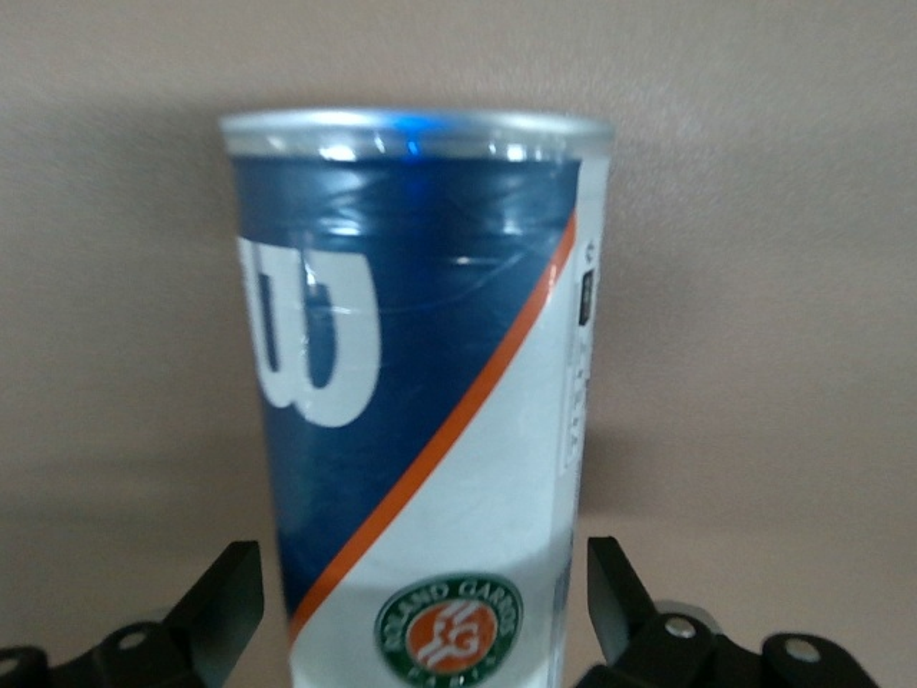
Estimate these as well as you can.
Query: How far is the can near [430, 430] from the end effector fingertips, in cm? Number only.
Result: 7.5
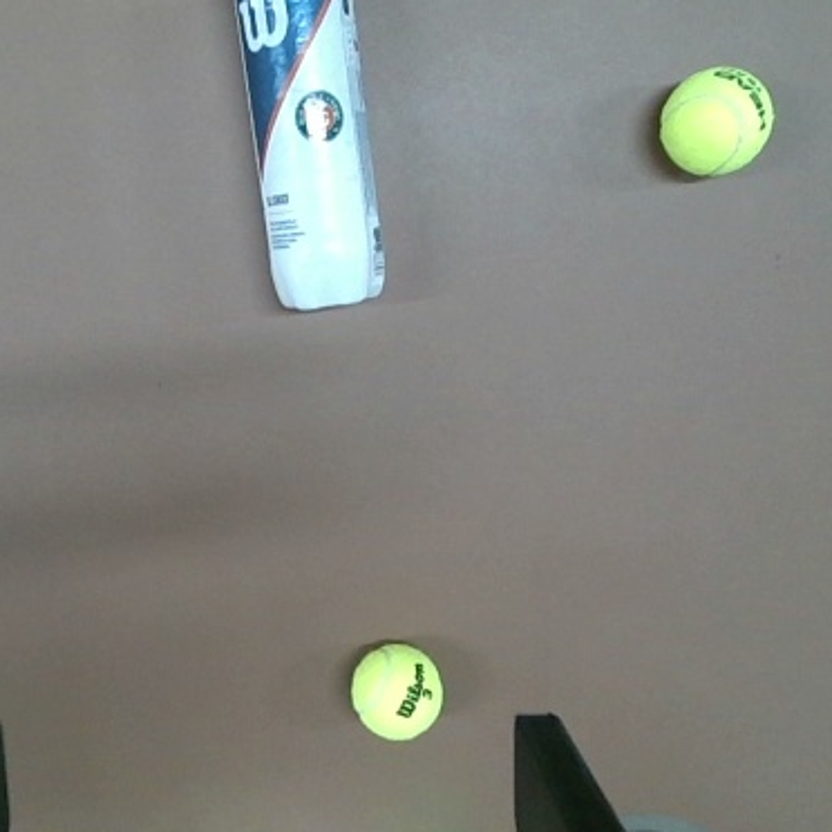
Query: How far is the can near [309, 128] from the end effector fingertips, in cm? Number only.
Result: 42.6
